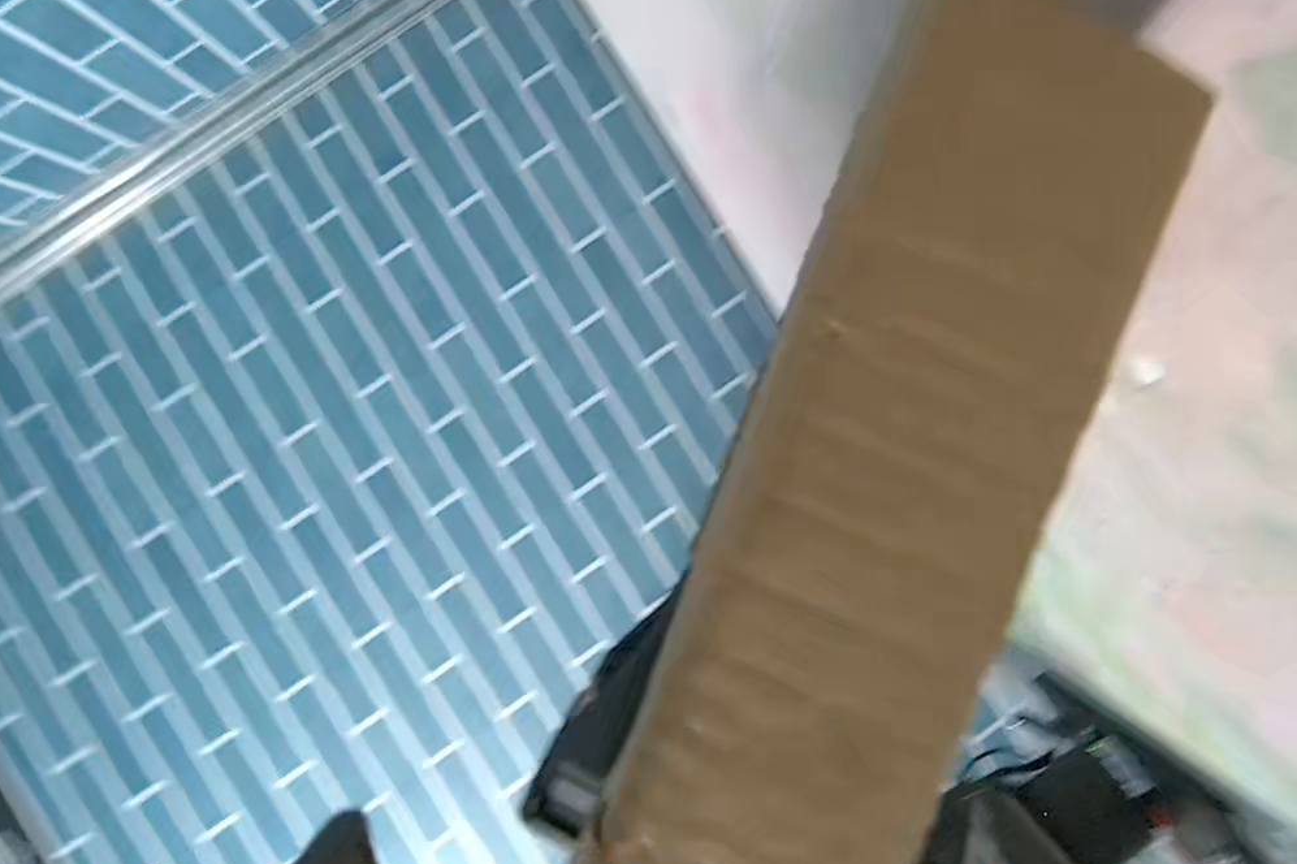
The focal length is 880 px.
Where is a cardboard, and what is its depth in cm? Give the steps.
Pixel: (1027, 133)
Edge pixels: (746, 413), (1041, 527)
Apparent size = sqrt((1041 - 746)^2 + (527 - 413)^2) = 316 px
Actual size ≈ 4.9 cm
Distance from the camera = focal length * actual size / apparent size = 880 * 4.9 / 316 = 13.6 cm
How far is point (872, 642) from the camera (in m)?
0.140
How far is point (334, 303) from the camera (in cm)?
85.1
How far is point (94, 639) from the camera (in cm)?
82.3
